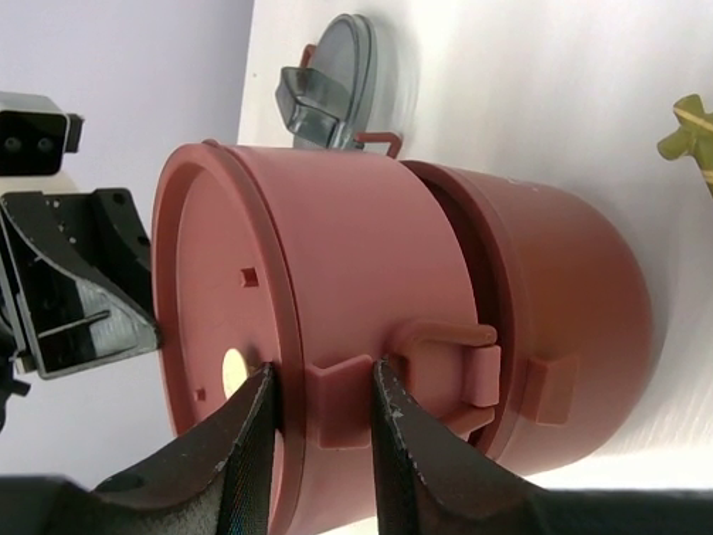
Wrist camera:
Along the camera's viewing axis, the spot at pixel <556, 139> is 11.5 inches out.
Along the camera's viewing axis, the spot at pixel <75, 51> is 25.2 inches out.
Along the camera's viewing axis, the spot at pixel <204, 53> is 28.1 inches out.
